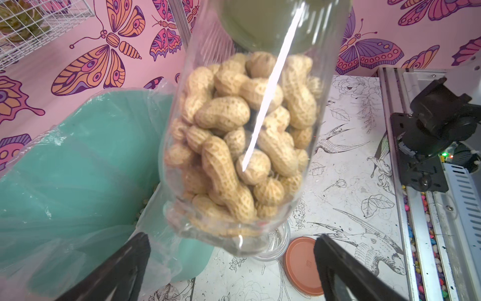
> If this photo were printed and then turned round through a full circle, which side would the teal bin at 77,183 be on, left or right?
left
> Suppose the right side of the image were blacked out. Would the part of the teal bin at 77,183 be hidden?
no
